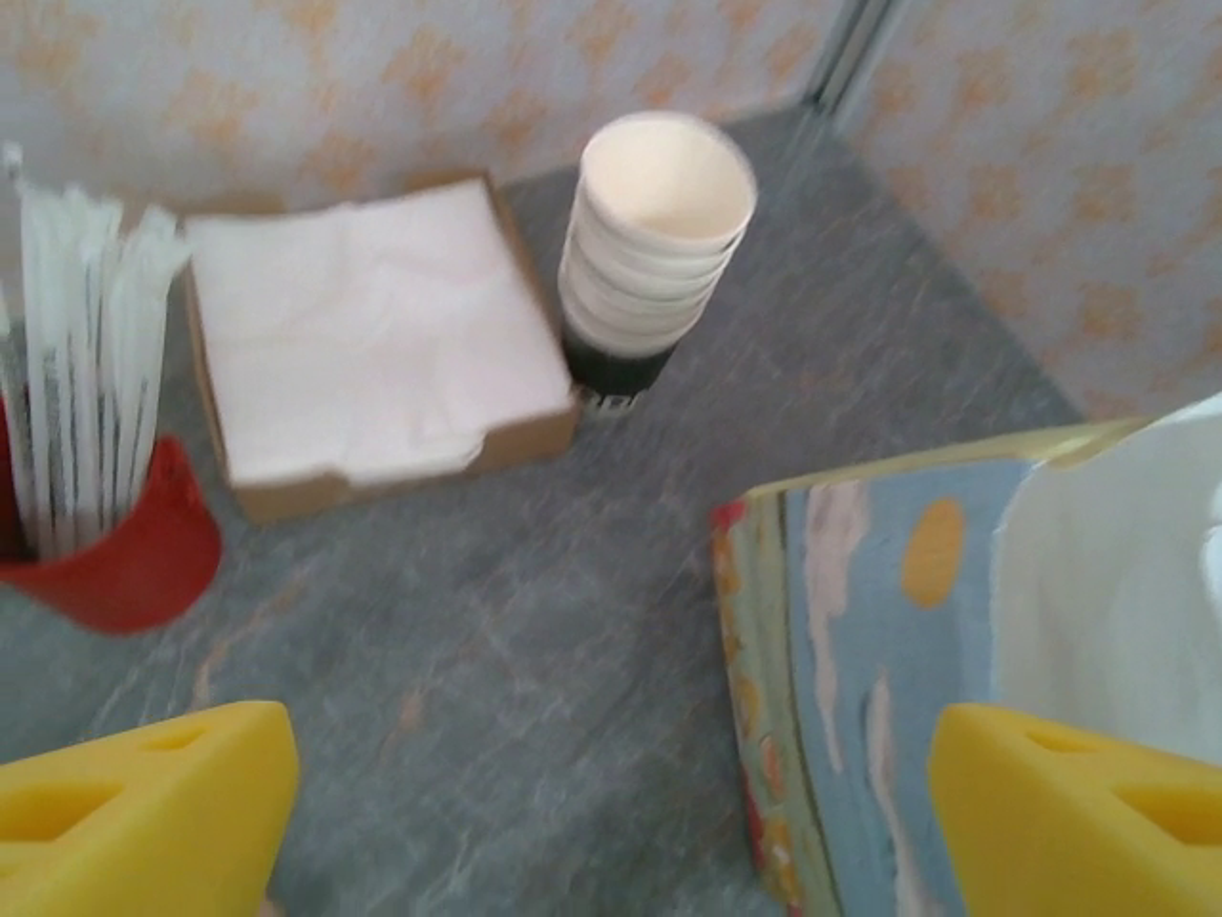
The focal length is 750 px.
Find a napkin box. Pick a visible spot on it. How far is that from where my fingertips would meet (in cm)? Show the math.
Where the fingertips would meet: at (611, 738), depth ~ 9.4 cm
Napkin box: at (363, 337), depth ~ 47.4 cm
Forward = object depth - fingertip depth = 47.4 - 9.4 = 38.0 cm
Right of the fingertips ~ -15.2 cm
Down from the fingertips ~ -11.3 cm
Total distance = sqrt(forward**2 + right**2 + down**2) = sqrt(38.0**2 + (-15.2)**2 + (-11.3)**2) = 42.5 cm
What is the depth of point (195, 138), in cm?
47.5
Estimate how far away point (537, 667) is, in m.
0.44
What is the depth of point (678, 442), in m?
0.53
